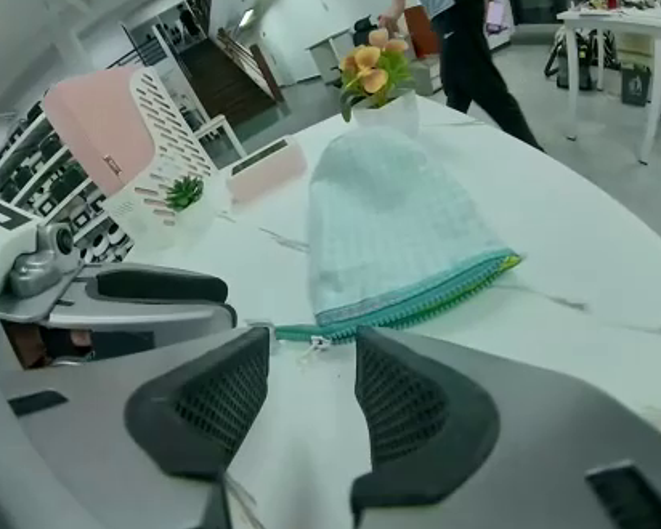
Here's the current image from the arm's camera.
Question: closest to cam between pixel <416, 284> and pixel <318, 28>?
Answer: Pixel <416, 284>, it seems.

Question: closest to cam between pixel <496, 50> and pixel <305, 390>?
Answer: Pixel <305, 390>, it seems.

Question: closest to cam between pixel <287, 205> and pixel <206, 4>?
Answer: Pixel <287, 205>, it seems.

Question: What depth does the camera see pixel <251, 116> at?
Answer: Estimated at 3.83 m.

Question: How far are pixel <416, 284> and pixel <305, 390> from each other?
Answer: Around 0.10 m, point to point.

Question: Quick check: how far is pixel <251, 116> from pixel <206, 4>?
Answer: They're about 2.35 m apart.

